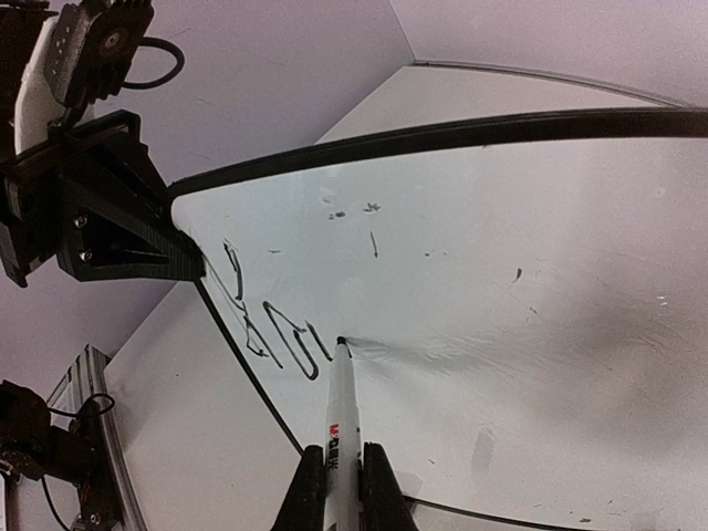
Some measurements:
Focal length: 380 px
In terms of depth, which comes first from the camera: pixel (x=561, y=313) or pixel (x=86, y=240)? pixel (x=561, y=313)
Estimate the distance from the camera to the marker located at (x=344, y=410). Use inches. 4.4
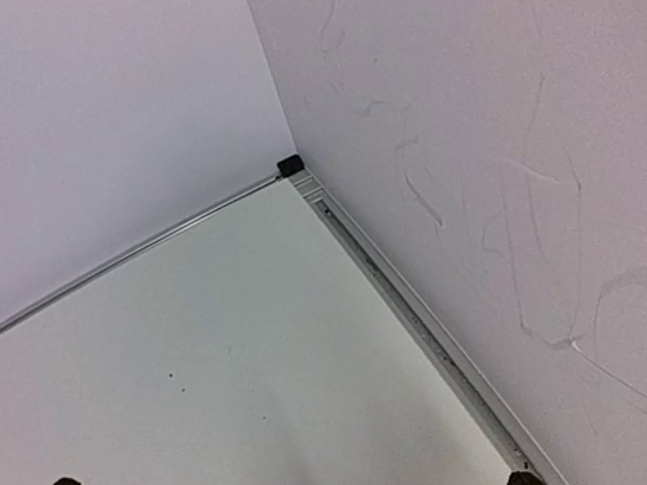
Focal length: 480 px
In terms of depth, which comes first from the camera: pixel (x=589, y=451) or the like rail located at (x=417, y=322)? pixel (x=589, y=451)
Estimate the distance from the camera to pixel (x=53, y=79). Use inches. 17.1
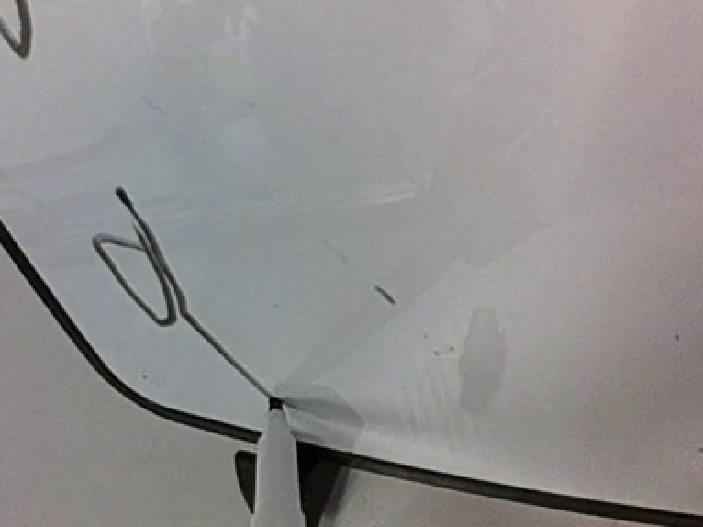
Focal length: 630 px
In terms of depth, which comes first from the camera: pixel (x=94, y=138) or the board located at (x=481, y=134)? board located at (x=481, y=134)
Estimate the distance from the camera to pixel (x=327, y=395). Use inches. 5.1
